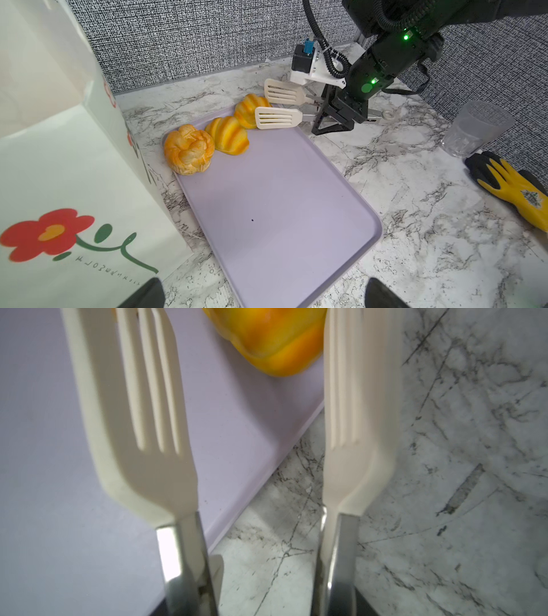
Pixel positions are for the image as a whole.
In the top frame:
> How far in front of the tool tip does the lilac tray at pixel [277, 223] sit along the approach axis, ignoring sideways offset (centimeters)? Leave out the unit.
20.7
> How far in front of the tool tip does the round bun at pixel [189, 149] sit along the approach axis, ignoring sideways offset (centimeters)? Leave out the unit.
26.3
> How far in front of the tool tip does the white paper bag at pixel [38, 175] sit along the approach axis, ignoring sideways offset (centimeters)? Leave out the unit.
2.1
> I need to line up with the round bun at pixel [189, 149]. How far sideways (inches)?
left by 4.7
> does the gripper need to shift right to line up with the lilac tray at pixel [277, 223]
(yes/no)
Yes
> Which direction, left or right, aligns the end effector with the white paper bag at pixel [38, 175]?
left
